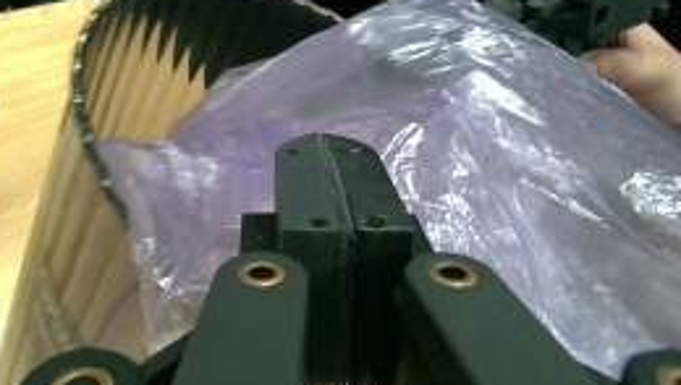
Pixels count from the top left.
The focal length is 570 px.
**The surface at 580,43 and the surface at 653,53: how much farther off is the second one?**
~4.3 cm

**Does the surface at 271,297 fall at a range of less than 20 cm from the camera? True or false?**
True

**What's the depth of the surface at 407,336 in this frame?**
~7.8 cm

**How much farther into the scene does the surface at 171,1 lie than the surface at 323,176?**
~12.5 cm

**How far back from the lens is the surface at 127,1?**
~19.1 cm

